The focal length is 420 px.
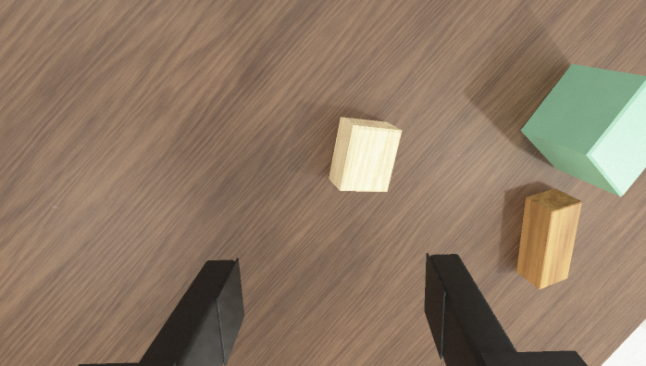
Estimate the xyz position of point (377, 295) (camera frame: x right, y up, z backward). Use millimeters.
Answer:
(38, -79, -291)

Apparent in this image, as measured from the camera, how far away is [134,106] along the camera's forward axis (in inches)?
7.63

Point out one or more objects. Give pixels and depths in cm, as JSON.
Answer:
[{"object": "cube", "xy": [601, 126], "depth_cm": 23.3}, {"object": "block", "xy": [364, 155], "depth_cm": 22.0}]

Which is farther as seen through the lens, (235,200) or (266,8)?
(235,200)

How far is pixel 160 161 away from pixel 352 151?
94 millimetres

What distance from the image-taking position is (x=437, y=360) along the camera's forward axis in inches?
13.53

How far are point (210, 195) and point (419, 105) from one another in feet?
0.42

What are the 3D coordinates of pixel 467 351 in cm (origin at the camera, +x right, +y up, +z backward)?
(3.3, -3.8, -9.2)

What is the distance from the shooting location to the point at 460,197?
283 mm

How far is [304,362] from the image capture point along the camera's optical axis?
11.48 inches

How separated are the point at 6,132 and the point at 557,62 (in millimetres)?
303

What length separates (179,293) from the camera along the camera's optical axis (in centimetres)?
23.8

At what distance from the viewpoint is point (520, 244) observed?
1.054 feet

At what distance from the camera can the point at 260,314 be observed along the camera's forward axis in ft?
0.86

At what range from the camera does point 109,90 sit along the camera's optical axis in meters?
0.19

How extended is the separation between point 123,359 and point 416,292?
0.632 ft
